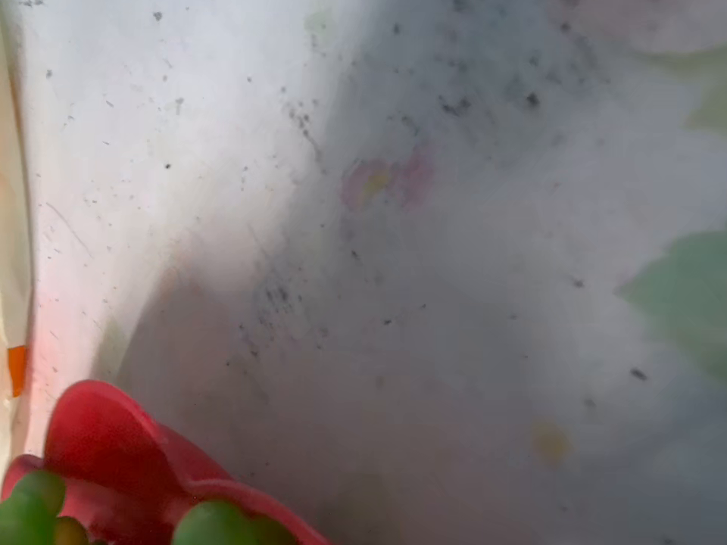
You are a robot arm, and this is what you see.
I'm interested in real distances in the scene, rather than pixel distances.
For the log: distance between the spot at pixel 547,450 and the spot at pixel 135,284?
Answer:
The segment joining the spot at pixel 547,450 and the spot at pixel 135,284 has a length of 0.17 metres.
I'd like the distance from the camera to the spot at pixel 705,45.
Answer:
The estimated depth of the spot at pixel 705,45 from the camera is 0.10 metres.
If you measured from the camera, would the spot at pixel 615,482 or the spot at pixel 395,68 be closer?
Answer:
Of the spot at pixel 615,482 and the spot at pixel 395,68, the lower depth value goes to the spot at pixel 615,482.
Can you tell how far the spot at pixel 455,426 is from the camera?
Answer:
Measured from the camera, the spot at pixel 455,426 is 0.13 metres away.
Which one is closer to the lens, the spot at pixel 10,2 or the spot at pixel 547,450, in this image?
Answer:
Comparing the spot at pixel 10,2 and the spot at pixel 547,450, the smaller distance from the camera belongs to the spot at pixel 547,450.
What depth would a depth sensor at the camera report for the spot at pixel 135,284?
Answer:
The distance from the camera to the spot at pixel 135,284 is 0.21 metres.
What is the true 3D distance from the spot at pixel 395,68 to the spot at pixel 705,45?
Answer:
The real-world distance between the spot at pixel 395,68 and the spot at pixel 705,45 is approximately 0.06 metres.
